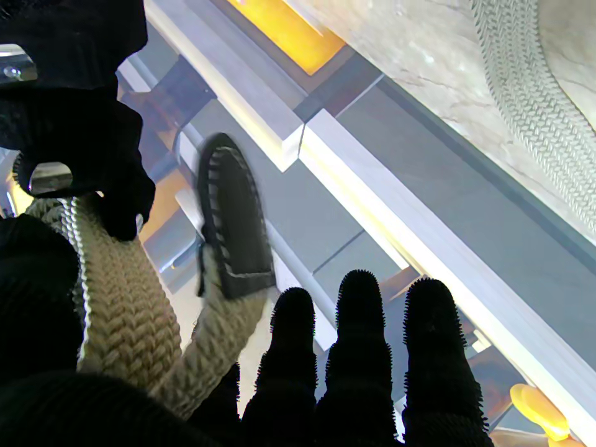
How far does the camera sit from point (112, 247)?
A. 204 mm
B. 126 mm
B.

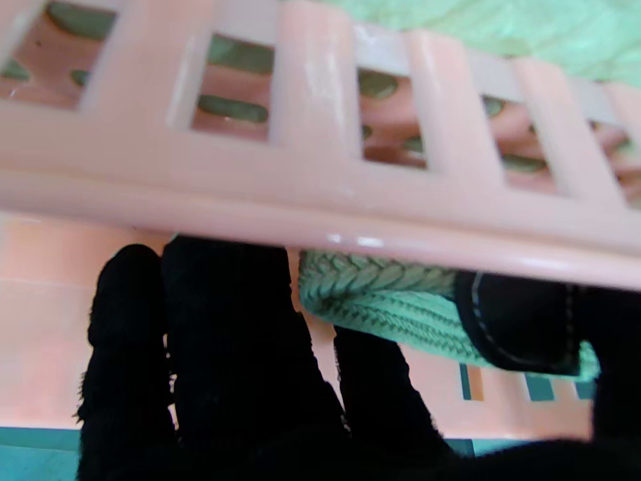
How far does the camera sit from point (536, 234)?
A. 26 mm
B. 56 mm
B.

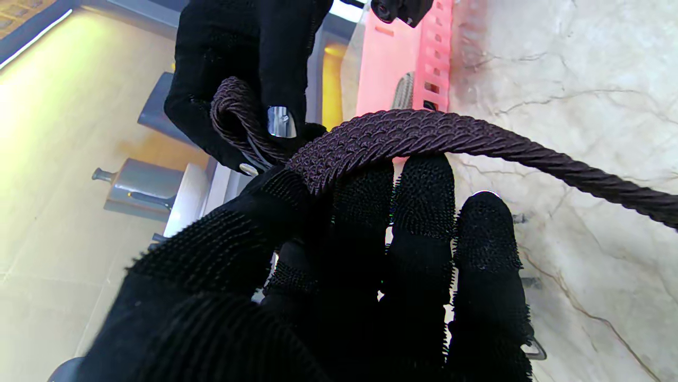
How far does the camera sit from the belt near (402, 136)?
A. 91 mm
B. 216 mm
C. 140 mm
A.

